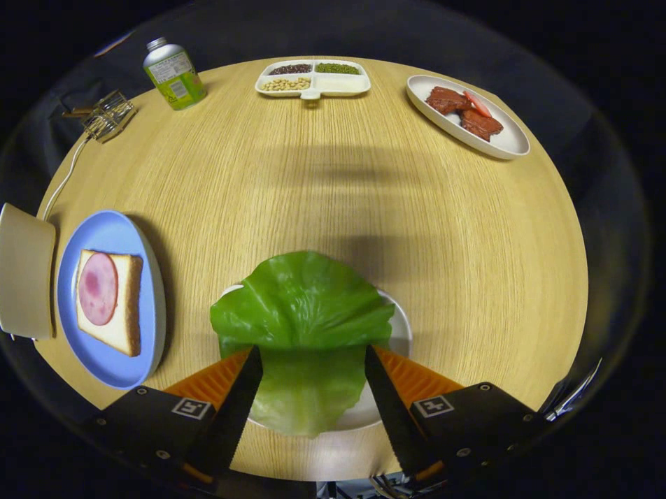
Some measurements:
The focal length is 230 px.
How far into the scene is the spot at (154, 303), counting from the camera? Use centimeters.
about 13.3 centimeters

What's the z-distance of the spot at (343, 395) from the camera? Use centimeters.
about 13.2 centimeters

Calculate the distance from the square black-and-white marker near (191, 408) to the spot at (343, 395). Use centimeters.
about 11.2 centimeters

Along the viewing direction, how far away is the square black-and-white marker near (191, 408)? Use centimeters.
about 5.4 centimeters

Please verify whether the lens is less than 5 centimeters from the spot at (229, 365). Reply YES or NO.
NO

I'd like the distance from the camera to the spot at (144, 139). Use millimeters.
about 222 millimeters

